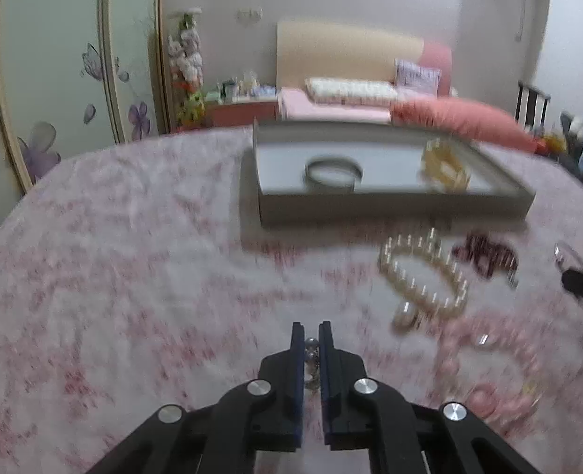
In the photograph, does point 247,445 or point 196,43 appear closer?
point 247,445

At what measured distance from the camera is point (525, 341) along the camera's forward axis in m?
0.146

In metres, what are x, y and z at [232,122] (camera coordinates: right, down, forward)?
(-0.412, -0.790, 1.850)

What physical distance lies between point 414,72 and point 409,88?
15.1 cm

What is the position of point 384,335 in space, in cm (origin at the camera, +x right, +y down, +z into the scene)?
(5.6, 5.9, 16.1)

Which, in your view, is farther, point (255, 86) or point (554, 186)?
point (255, 86)

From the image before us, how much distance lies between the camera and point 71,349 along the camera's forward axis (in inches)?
5.60

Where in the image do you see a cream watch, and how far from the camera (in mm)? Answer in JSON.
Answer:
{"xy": [445, 166], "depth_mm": 323}

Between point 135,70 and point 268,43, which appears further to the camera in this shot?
point 268,43

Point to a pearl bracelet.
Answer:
[425, 276]

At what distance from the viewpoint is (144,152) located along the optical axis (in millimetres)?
393

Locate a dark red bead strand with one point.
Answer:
(486, 254)

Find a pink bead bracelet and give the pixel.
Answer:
(486, 358)

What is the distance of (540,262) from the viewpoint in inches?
8.38

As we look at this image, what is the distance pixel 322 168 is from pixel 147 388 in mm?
278

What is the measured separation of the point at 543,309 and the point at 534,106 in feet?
9.164

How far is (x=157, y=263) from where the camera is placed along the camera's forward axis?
0.681 feet

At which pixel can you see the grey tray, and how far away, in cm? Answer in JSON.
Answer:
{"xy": [388, 212], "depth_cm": 24.7}

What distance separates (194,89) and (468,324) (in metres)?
2.156

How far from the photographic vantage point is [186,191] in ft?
0.955

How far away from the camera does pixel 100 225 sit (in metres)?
0.248

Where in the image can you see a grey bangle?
(334, 172)

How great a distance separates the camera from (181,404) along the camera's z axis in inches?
4.95
